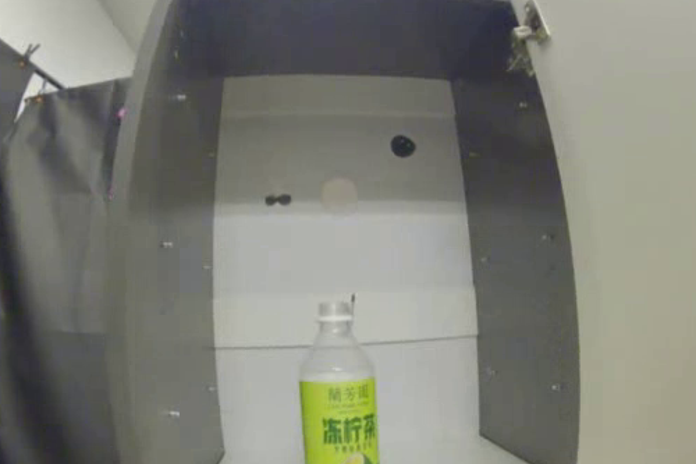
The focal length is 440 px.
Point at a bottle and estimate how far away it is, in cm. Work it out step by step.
Location: (336, 375)
Endpoints: (302, 417), (375, 413)
Span in the image = √((375 - 302)² + (417 - 413)²) = 73 px
Actual span ≈ 5.7 cm
Depth = focal length · actual span / span in the image = 440 · 5.7 / 73 = 34.4 cm
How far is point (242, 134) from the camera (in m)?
0.63
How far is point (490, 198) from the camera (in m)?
0.55
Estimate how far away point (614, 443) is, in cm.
27.1
